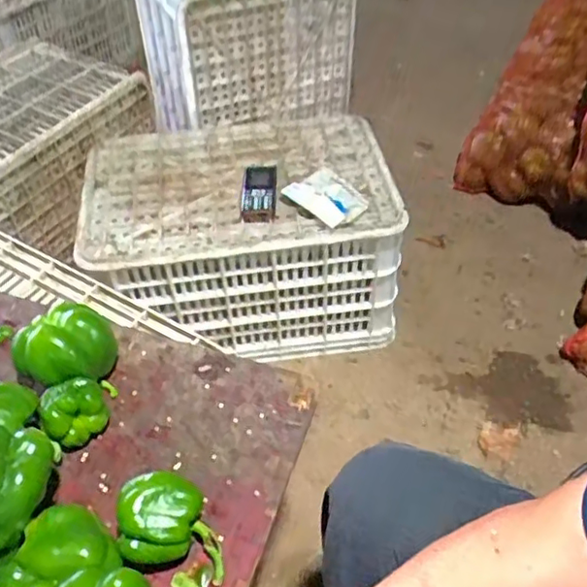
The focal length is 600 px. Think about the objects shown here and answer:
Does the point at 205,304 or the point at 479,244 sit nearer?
the point at 205,304

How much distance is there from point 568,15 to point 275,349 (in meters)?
0.81

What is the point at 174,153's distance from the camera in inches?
42.10

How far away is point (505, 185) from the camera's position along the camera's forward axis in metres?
1.32

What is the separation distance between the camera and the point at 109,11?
1.82 metres

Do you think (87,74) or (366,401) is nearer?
(366,401)

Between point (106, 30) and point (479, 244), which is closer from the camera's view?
point (479, 244)

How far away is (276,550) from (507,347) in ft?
1.75

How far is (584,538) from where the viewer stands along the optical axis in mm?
339

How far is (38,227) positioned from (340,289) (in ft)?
1.77

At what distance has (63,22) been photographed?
1.72 m

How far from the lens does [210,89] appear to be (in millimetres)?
1129

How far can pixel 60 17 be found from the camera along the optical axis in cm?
170.4

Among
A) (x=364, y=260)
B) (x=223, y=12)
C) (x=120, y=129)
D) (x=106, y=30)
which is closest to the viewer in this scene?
(x=364, y=260)

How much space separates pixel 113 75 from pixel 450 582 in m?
1.08

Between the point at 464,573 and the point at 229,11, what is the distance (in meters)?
1.00

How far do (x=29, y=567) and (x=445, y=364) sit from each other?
75.3 cm

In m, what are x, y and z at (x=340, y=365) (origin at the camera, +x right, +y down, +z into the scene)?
(0.082, 0.127, 1.066)

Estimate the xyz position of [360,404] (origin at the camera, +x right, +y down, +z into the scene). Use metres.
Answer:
(0.112, 0.184, 1.005)

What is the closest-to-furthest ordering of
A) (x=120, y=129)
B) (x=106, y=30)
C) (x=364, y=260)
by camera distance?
(x=364, y=260) → (x=120, y=129) → (x=106, y=30)

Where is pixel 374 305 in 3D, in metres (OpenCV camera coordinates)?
(0.136, 0.020, 1.018)

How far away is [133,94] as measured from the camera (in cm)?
116.8

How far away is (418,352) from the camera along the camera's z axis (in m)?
1.07
